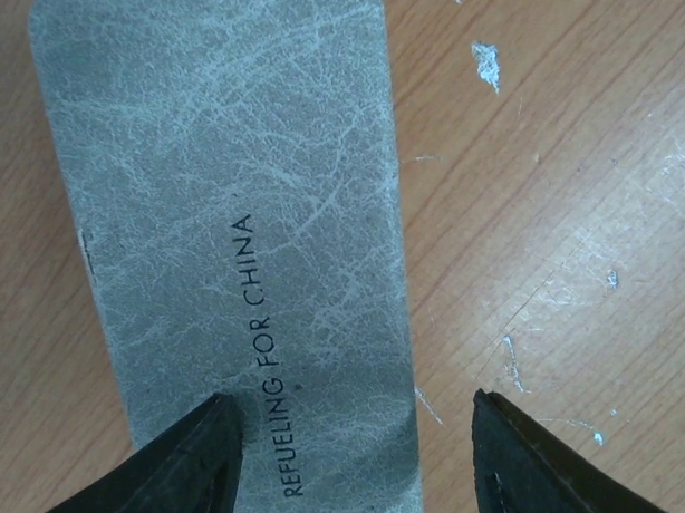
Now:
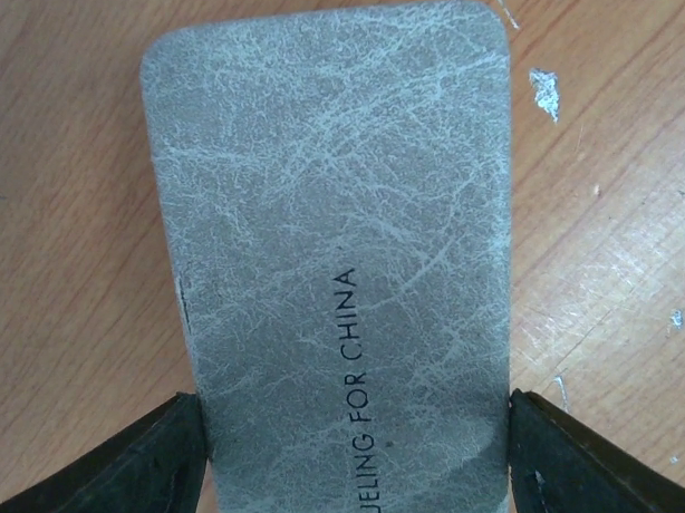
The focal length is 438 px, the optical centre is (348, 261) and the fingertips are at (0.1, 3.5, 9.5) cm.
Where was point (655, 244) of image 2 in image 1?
[591, 209]
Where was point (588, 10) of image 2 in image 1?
out of view
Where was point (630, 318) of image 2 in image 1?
[571, 279]
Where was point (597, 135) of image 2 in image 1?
[535, 105]
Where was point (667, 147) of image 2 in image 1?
[599, 117]
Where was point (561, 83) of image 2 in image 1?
[501, 55]
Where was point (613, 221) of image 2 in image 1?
[552, 187]
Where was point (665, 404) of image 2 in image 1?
[604, 359]
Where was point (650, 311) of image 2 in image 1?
[589, 272]
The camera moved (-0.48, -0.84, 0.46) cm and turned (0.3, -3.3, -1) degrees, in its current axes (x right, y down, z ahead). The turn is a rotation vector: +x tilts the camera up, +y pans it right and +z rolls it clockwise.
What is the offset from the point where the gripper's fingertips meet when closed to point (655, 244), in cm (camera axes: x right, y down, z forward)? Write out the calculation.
Match in image 1: (591, 209)
Lens distortion: small
Corrected for the turn = (591, 209) rotated by (-0.3, 3.3, 1) degrees = (626, 214)
Shift in y = 214 - 244 = -30 px
Pixels from centre = 214 - 261 = -47 px
Depth = (focal length · move down - pixels from centre · move ahead) / shift = (438 · (-0.84) - (-47) · 0.46) / (-30) = (-367.92 - (-21.62)) / (-30) = -346.3 / (-30) = 11.5 cm
Right of the camera = (x - centre x) · depth / focal length = (655 - 348) · 11.5 / 438 = 8.1 cm
Down from the camera = (y - centre y) · depth / focal length = (244 - 261) · 11.5 / 438 = -0.4 cm
From the fingertips = (right, down, depth) - fingertips = (8.1, -0.4, 11.5) - (0.1, 3.5, 9.5) = (8.0, -3.9, 2.0) cm
Between the fingers? no
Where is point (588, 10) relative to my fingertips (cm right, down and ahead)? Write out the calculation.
Match in image 1: out of view, so can't triangulate
Depth ≈ 10.0 cm
Right of the camera = (x - centre x) · depth / focal length = (588 - 348) · 10.0 / 438 = 5.5 cm
Down from the camera = (y - centre y) · depth / focal length = (10 - 261) · 10.0 / 438 = -5.7 cm
From the fingertips = (right, down, depth) - fingertips = (5.5, -5.7, 10.0) - (0.1, 3.5, 9.5) = (5.4, -9.2, 0.5) cm
Between the fingers? no
